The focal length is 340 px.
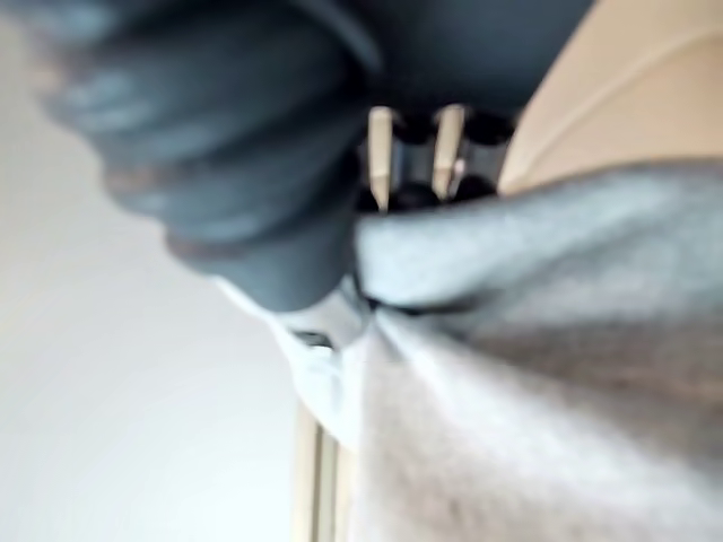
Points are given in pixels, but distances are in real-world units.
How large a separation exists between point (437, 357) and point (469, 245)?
0.03m

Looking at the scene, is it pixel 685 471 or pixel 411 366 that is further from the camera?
pixel 411 366

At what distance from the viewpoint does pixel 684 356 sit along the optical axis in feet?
0.22

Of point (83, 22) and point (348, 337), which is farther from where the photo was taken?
point (348, 337)

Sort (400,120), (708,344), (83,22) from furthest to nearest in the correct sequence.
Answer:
(400,120), (708,344), (83,22)

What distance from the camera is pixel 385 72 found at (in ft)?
0.23

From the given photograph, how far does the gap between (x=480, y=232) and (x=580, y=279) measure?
0.03 metres

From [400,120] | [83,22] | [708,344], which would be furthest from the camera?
[400,120]

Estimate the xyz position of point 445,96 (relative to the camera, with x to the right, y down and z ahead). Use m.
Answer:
(0.023, -0.047, 0.085)

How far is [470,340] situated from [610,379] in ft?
0.09

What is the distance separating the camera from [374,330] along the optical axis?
0.09 meters

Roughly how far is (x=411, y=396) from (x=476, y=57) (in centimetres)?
7.6

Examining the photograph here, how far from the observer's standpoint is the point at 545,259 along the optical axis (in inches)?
3.11

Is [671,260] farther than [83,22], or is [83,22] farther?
[671,260]

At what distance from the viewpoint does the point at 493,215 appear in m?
0.08

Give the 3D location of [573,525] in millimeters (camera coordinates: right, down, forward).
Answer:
(37, 40, 56)

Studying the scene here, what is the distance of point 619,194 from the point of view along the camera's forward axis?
0.07 metres

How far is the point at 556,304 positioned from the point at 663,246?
0.03 m

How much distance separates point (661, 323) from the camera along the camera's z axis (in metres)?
0.07

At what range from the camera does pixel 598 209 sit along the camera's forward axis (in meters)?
0.07

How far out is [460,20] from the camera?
0.06 m

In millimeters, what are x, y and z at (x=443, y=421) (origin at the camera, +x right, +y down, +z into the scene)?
(19, 29, 72)
